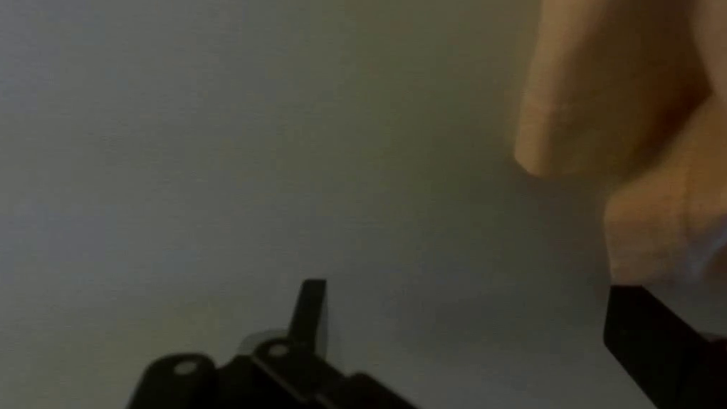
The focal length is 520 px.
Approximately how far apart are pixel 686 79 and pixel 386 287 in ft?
0.333

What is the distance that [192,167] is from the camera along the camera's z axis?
0.158 meters

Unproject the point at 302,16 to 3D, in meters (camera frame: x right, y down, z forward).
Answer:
(-0.016, -0.049, 0.137)

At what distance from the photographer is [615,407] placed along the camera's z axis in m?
0.186

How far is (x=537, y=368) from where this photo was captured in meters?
0.182

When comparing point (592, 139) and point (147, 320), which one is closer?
point (592, 139)

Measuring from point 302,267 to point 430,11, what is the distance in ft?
0.284

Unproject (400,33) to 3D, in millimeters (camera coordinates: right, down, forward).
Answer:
(10, -44, 138)

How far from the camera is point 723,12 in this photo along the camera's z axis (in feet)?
0.356

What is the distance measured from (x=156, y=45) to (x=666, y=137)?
138 mm

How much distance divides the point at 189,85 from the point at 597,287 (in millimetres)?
138

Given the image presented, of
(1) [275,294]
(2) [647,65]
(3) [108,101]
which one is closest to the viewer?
(2) [647,65]

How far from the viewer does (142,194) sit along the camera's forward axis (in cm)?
16.3

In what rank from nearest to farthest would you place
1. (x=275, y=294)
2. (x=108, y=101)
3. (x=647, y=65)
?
(x=647, y=65) < (x=108, y=101) < (x=275, y=294)

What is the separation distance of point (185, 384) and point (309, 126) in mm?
78

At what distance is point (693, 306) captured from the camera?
0.537ft

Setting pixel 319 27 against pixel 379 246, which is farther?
pixel 379 246

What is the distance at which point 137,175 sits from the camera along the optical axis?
6.33 inches

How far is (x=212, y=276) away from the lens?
175 mm

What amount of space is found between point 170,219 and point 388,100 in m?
0.079

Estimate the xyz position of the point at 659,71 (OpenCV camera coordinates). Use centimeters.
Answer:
(7.1, -3.2, 12.5)

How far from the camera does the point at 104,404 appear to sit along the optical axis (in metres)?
0.205

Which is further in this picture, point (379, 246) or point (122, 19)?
point (379, 246)
